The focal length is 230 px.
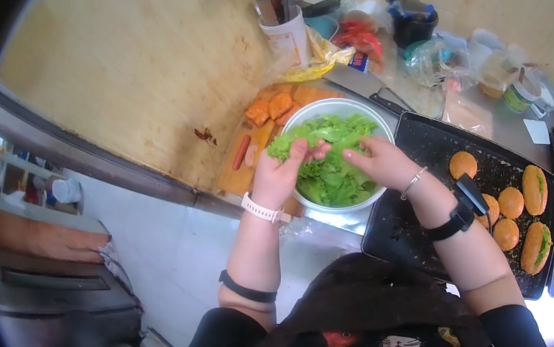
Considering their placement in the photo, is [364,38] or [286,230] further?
[286,230]

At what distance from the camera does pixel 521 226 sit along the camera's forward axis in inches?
13.98

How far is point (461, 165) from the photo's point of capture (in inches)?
17.19

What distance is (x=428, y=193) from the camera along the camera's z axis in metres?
0.255

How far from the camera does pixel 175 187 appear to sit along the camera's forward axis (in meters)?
0.547

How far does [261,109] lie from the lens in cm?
69.2

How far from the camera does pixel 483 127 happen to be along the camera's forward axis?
1.529 feet

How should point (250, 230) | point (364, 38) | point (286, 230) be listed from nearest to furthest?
point (250, 230)
point (364, 38)
point (286, 230)

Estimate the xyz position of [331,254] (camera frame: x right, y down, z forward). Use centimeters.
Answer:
(30.4, 46.8, 125.6)

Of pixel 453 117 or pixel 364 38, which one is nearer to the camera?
pixel 453 117

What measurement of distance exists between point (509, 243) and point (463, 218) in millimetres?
354

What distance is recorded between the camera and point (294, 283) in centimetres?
125.9

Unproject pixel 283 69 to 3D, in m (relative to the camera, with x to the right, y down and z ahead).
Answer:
(0.008, -0.309, 0.644)

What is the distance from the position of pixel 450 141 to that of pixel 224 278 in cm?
63.2

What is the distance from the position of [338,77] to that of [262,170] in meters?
0.721

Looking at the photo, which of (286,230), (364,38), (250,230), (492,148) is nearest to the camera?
(250,230)

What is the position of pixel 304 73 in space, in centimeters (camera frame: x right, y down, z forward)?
(7.5, -32.0, 69.2)

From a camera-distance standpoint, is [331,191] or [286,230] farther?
[286,230]

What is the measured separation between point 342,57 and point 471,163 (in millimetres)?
503

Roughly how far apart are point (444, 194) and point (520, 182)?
18.66 inches

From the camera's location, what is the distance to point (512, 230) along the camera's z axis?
1.079ft

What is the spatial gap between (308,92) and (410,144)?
339 millimetres

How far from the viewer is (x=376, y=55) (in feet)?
1.965
